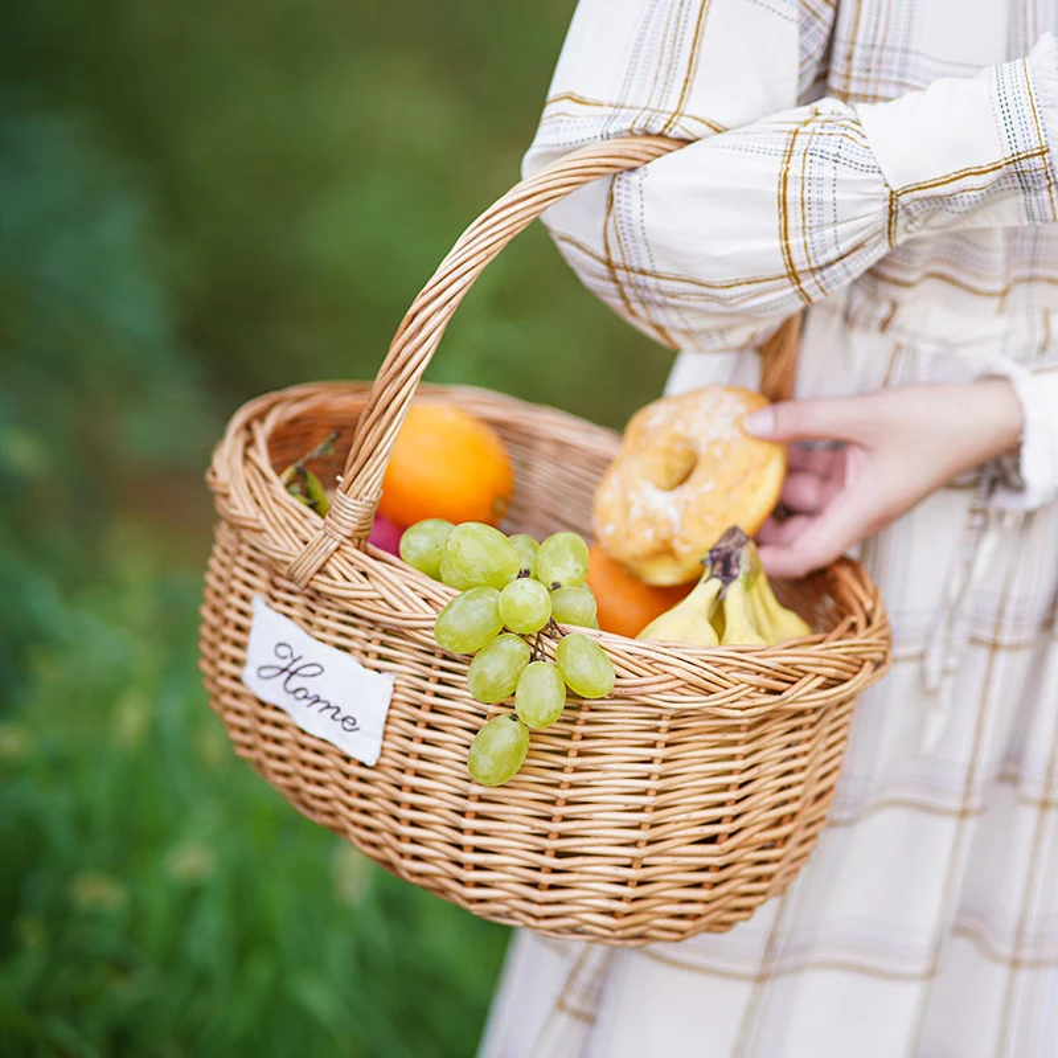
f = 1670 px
- Which is closest to the camera between the spot at (796,512) and the bunch of green grapes near (512,630)?
= bunch of green grapes near (512,630)
- What distance separates the bunch of banana near (729,603) from the camera, in centimeters?
= 86.6
- Report the point-to-point distance between the spot at (796,512) and the yellow banana near (689,616). Give it in centimeters.
= 17.5
- From where this photo was taken, how far away is the single green grape near (478,557), in centimeters?
= 78.5
- How far away does the orange fruit near (446,468) sit from the point where this was shot, in centimeters?
= 96.8
- Tell me how far into the scene the yellow banana near (689,616) sits, measured from the camera. Give it in centimeters.
= 85.4
